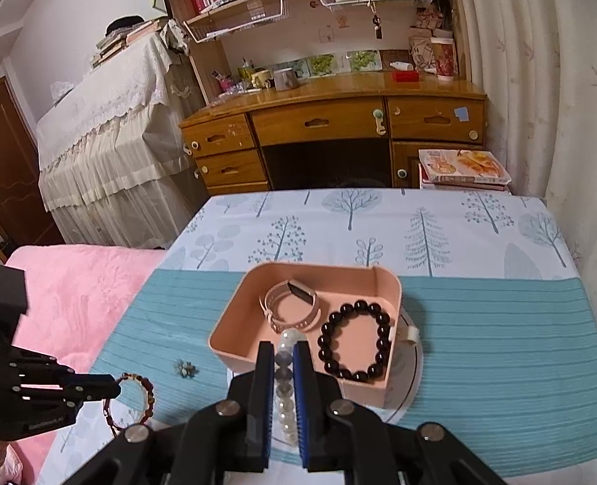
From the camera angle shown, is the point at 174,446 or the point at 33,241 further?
the point at 33,241

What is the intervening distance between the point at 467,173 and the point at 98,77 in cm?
175.7

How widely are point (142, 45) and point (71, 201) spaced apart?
3.755 ft

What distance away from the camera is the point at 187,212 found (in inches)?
53.55

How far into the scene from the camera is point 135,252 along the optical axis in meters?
0.78

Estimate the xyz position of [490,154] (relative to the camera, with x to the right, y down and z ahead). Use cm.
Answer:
(57.9, -27.9, 73.0)

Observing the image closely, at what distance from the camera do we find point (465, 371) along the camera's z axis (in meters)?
0.23

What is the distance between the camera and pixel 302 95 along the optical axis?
95.0 cm

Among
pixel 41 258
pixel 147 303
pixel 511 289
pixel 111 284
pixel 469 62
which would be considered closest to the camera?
pixel 511 289

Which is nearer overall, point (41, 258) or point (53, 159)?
point (41, 258)

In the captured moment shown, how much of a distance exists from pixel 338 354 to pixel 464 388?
132 millimetres

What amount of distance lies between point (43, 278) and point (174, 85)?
3.351ft

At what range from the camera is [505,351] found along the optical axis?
9.12 inches

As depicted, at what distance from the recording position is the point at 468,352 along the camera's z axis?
0.805 feet

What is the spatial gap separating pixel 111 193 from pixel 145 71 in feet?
2.24

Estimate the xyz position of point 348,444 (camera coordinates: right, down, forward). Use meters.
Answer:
(0.013, 0.049, 0.060)

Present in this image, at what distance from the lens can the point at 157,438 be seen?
57mm

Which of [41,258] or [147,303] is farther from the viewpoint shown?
[41,258]

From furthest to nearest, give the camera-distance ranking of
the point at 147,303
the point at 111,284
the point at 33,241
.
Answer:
the point at 33,241 → the point at 111,284 → the point at 147,303

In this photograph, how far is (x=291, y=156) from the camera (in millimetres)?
1251

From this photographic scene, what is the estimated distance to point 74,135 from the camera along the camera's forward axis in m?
1.32

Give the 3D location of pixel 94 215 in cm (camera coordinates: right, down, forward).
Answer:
(-124.8, -20.1, 150.5)

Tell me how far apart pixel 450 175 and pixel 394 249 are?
432mm
